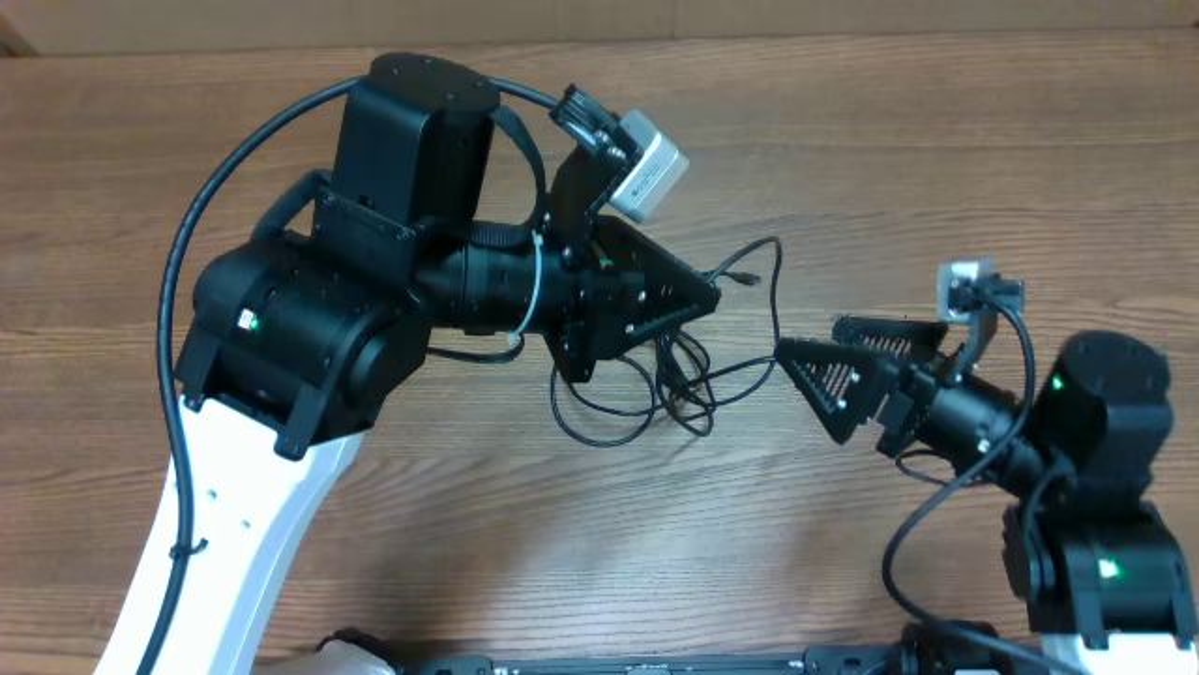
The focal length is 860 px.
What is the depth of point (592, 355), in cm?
42.9
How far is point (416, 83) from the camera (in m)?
0.362
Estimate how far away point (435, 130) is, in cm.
35.5
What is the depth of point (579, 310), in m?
0.422
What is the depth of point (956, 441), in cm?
55.2
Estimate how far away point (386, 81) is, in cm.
35.4
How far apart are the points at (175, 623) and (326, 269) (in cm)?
15.8
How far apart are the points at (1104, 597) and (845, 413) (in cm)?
17.4
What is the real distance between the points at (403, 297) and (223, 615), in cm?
15.1
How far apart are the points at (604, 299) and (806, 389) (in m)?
0.225
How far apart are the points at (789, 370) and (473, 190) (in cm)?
28.8
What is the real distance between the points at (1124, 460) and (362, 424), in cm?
40.5
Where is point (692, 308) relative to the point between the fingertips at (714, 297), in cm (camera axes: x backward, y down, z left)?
1.0, 0.7, 1.4
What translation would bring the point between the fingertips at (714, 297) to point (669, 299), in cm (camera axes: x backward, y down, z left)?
0.2, 0.1, 2.6
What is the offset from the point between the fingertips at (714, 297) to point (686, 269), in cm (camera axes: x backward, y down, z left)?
2.0, -1.5, 1.8
